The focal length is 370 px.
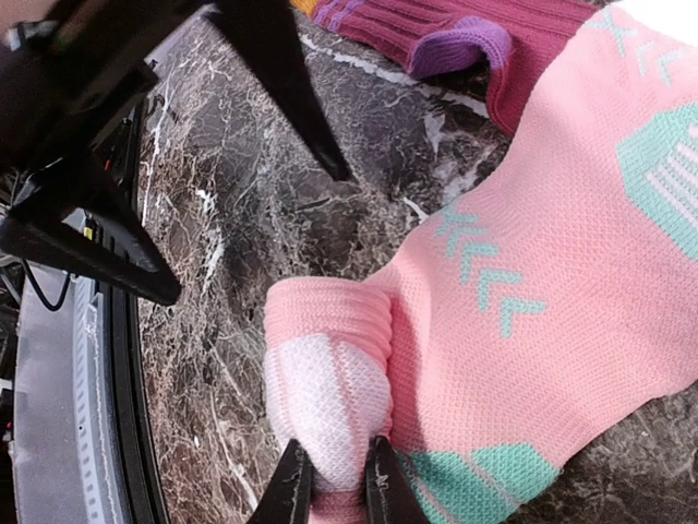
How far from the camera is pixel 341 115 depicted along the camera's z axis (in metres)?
0.164

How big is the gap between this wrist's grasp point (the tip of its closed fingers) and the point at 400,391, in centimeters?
2.4

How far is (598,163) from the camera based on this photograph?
7.3 cm

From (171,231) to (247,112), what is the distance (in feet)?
0.294

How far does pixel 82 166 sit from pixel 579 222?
178mm

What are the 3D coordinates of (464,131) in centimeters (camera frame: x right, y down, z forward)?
(4.5, -4.7, 12.4)

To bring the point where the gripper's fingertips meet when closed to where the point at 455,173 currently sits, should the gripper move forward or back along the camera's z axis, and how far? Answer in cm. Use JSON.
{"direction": "forward", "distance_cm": 2.7}

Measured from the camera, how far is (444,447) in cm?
8.1

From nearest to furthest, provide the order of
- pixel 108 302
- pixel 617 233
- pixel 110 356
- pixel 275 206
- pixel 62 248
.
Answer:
pixel 617 233, pixel 62 248, pixel 275 206, pixel 110 356, pixel 108 302

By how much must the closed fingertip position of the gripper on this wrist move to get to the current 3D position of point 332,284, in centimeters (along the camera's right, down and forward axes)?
(-0.2, -4.6, 0.8)

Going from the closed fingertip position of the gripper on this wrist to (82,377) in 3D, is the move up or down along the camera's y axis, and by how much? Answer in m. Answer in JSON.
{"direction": "down", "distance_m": 0.043}

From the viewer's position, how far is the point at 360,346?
0.094 metres

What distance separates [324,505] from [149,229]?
240 mm

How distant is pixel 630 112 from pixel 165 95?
1.344 ft

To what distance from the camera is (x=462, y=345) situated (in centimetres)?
8.6

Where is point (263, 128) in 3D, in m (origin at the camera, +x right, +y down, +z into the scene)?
(-0.043, -0.076, 0.200)

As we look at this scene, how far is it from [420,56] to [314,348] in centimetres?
10.4

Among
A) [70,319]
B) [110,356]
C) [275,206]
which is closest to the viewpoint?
[275,206]

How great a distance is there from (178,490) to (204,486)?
0.077 ft

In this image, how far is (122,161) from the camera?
0.326 metres

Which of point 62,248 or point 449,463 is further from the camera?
point 62,248

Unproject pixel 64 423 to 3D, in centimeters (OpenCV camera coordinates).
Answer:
(-25.0, 14.6, 25.6)

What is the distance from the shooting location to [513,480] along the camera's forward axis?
0.071 m

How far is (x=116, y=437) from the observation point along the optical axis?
19.7 cm

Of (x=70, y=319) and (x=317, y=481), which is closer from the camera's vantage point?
(x=317, y=481)

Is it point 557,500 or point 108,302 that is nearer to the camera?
point 557,500

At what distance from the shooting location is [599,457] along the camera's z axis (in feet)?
0.228
